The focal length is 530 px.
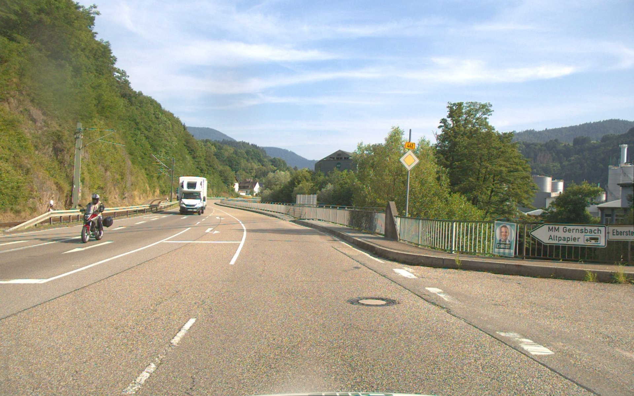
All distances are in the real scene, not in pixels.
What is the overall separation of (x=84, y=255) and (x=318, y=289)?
9231mm

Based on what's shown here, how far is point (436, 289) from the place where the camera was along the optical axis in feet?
32.4

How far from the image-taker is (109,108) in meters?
79.0

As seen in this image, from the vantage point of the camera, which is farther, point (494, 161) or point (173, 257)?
point (494, 161)

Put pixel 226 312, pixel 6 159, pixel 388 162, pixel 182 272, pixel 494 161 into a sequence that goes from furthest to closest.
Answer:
pixel 494 161 → pixel 6 159 → pixel 388 162 → pixel 182 272 → pixel 226 312

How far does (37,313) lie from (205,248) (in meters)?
11.2

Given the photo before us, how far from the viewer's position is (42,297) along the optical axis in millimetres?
8674

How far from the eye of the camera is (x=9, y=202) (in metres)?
36.9

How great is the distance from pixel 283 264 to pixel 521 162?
69867mm

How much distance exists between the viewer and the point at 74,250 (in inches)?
667

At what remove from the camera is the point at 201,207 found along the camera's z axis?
54788mm

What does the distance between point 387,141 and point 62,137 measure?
35735 mm

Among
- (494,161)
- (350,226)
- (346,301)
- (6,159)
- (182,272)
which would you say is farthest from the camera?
(494,161)

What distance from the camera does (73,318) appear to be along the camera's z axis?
7.08m

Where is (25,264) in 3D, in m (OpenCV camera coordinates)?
(-7.27, 1.63, 13.06)

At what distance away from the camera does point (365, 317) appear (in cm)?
722

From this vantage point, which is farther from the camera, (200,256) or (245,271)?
(200,256)

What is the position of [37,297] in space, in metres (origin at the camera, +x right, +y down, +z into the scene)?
(-4.63, 1.60, 8.67)

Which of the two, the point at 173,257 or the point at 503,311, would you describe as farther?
the point at 173,257

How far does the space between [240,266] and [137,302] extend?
482 cm

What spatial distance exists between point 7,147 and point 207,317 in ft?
136

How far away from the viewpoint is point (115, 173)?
70.6 metres

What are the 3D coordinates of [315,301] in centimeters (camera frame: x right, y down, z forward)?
(-11, 163, 850)
